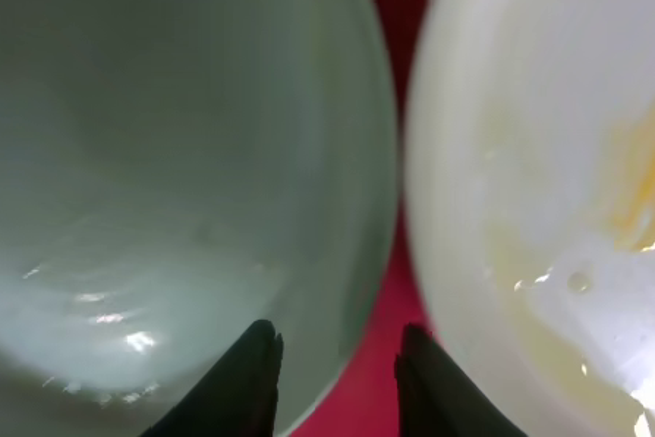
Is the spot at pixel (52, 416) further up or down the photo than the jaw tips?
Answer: Down
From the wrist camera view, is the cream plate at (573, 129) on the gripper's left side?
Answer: No
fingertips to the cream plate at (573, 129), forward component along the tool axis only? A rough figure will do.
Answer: 3 centimetres
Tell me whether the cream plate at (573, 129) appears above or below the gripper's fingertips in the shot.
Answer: Above
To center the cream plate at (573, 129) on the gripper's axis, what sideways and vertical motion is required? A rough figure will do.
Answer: Right by 5 centimetres, up by 4 centimetres
